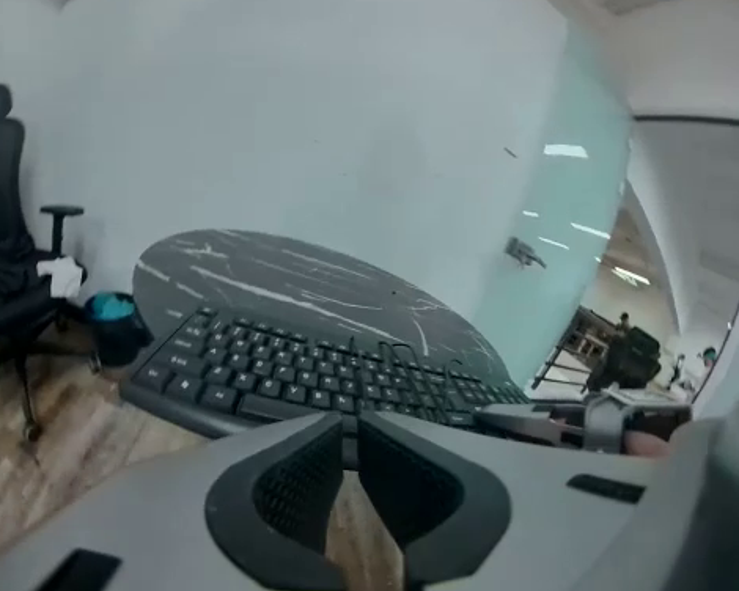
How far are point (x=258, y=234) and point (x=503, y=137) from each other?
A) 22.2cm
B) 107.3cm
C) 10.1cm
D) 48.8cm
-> B
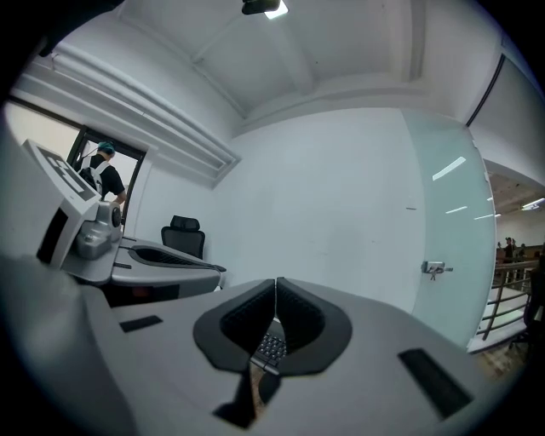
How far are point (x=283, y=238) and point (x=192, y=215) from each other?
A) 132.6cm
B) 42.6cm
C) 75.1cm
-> A
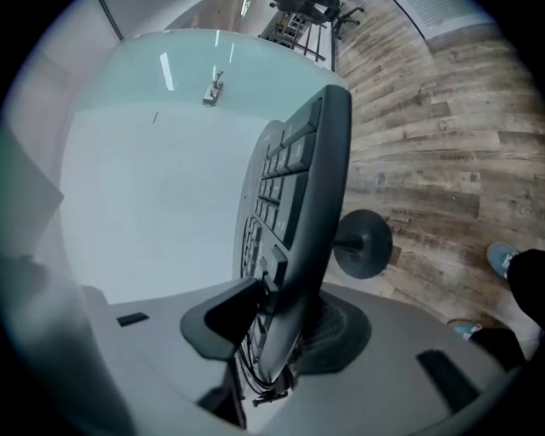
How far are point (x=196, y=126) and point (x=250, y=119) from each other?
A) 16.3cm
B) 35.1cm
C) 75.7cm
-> B
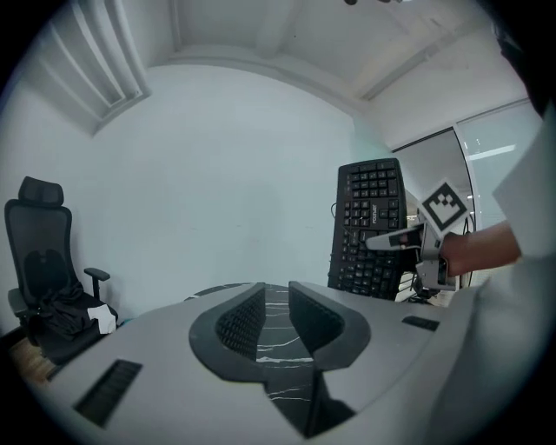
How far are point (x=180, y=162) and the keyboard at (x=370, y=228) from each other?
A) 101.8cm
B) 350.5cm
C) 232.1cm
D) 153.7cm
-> A
